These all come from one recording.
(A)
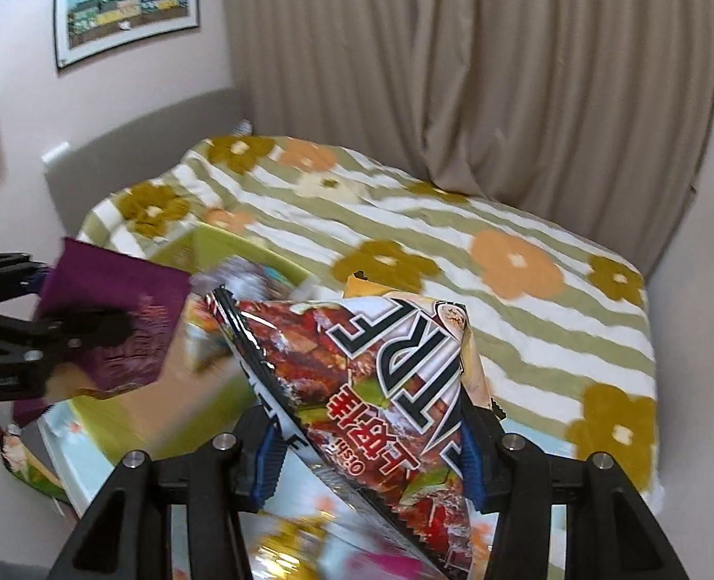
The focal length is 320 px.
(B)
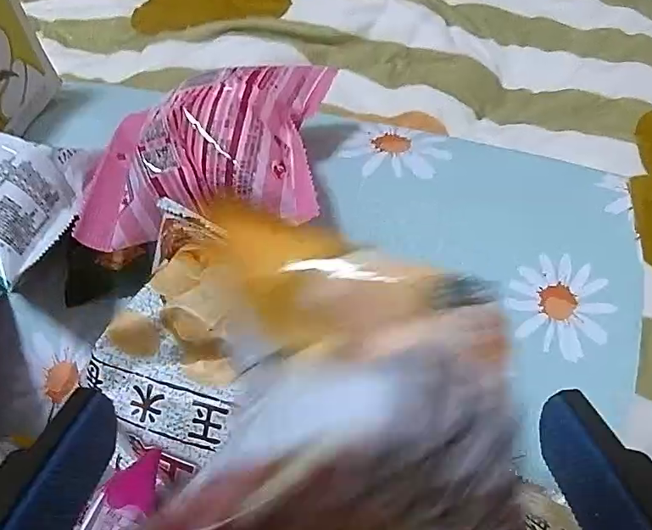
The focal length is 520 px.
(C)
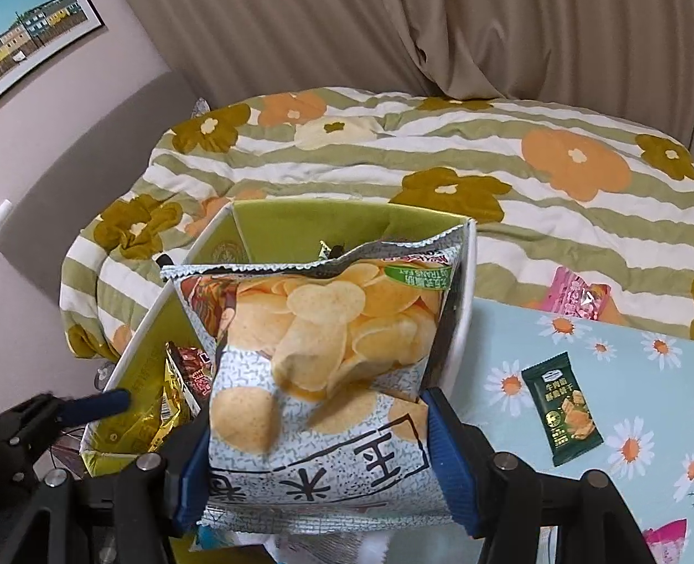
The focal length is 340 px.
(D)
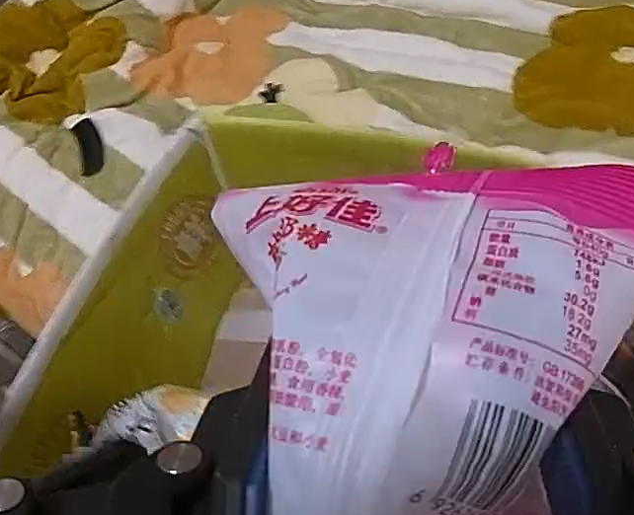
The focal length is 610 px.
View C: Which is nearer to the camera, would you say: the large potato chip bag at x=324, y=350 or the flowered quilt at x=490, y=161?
the large potato chip bag
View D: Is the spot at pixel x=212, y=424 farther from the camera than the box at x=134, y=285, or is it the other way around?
the box at x=134, y=285
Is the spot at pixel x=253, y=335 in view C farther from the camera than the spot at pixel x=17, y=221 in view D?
no
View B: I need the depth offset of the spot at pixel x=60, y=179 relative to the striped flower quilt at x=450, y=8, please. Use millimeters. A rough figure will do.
-390 millimeters
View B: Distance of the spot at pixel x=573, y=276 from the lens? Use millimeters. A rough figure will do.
233 millimeters
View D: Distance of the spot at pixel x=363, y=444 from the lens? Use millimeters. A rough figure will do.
82 millimeters
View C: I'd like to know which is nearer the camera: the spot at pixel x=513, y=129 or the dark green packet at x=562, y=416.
the dark green packet at x=562, y=416
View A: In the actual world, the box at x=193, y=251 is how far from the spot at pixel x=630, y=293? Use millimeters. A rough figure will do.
1157 millimeters
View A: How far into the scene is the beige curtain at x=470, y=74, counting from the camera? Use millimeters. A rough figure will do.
837 millimeters
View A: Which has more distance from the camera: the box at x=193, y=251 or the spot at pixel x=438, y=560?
the box at x=193, y=251
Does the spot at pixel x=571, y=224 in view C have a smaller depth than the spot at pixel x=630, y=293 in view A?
yes
